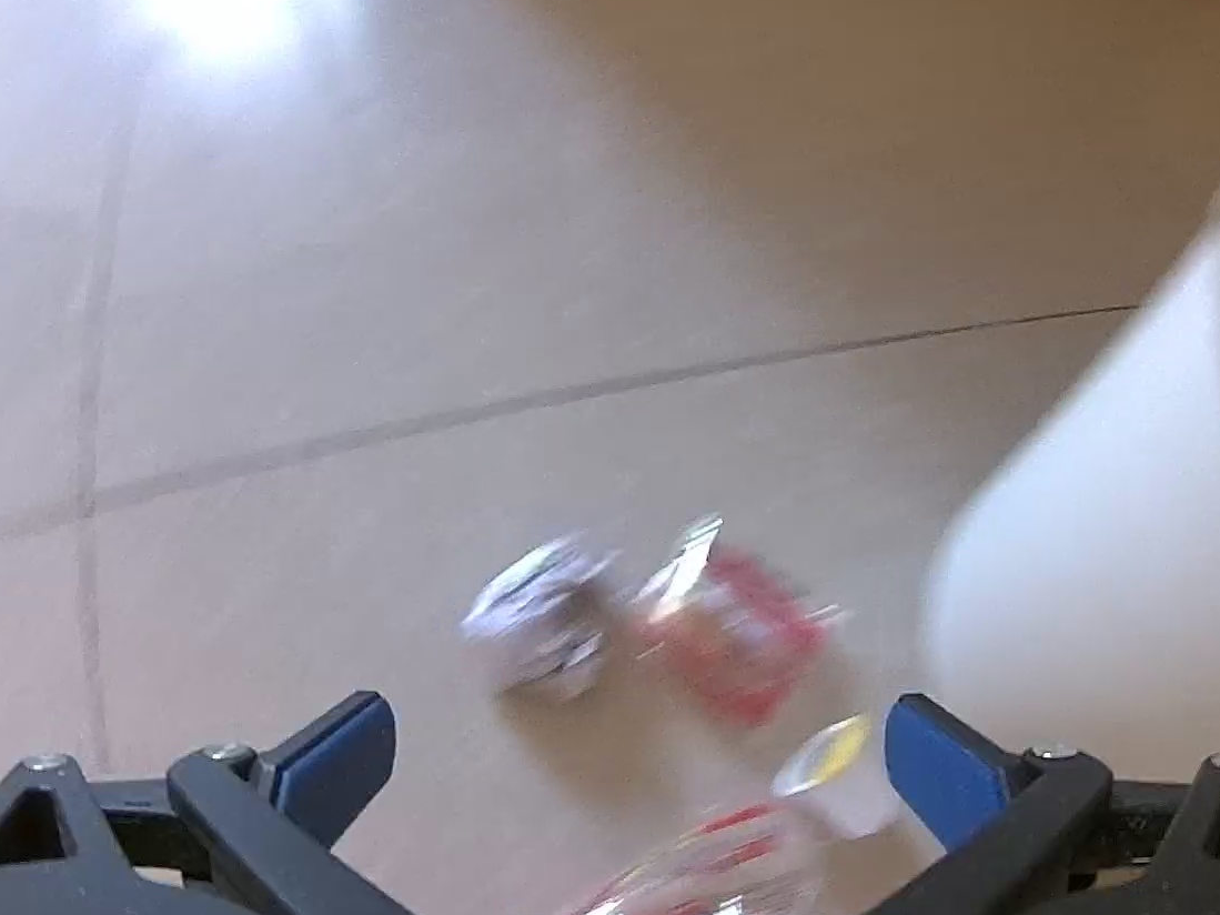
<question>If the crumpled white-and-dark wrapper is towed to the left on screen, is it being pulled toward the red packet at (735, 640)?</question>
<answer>no</answer>
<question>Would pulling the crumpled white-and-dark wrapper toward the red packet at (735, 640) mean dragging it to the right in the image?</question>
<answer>yes</answer>
